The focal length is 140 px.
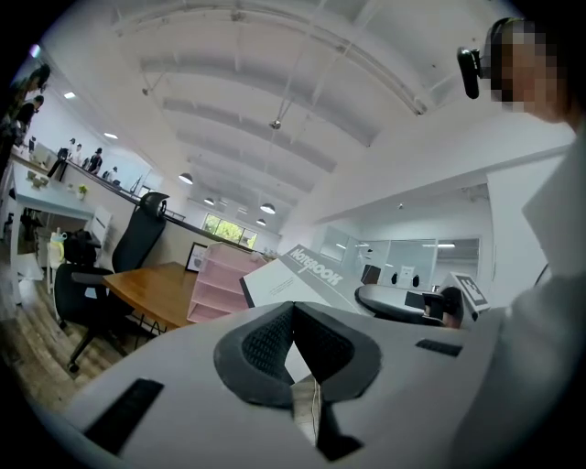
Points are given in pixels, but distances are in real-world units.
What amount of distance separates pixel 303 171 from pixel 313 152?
86.5cm

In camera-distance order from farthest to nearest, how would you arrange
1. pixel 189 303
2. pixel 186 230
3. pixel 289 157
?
pixel 289 157, pixel 186 230, pixel 189 303

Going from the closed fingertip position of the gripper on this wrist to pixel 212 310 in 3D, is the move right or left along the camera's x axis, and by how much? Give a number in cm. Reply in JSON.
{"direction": "left", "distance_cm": 34.5}

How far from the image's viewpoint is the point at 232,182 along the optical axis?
17.816 ft

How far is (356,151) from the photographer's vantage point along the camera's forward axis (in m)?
2.594

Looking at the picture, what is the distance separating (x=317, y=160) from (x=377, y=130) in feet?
5.680

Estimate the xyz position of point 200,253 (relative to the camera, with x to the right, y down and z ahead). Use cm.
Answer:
(-65.2, 13.8, 85.1)

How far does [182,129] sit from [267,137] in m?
2.964

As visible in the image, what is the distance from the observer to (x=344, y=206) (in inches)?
99.11

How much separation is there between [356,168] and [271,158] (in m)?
2.574

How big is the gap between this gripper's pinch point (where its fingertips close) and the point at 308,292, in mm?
76

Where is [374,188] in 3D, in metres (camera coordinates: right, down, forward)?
(1.222, -0.691, 1.879)

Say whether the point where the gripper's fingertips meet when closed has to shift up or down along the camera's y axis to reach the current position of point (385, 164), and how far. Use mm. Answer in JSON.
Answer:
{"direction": "up", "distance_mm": 1109}

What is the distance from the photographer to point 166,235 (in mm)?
810

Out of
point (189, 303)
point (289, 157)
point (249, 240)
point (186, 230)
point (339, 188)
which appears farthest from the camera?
point (249, 240)

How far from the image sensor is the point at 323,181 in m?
4.024

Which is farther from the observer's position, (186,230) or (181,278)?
(186,230)

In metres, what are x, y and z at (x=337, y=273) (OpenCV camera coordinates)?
(0.062, 0.057, 0.187)

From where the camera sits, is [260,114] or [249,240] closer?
[260,114]

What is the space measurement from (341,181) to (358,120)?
133.9 centimetres

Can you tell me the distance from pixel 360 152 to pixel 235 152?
3717 millimetres

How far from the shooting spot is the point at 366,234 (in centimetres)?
416.2

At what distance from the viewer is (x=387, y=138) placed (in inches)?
70.56

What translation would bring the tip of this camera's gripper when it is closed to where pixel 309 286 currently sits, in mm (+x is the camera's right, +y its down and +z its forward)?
(14, 21, 77)

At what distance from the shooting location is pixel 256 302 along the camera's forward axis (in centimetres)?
18.4

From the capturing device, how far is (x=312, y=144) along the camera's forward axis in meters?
3.041

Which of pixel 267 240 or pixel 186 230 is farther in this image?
pixel 267 240
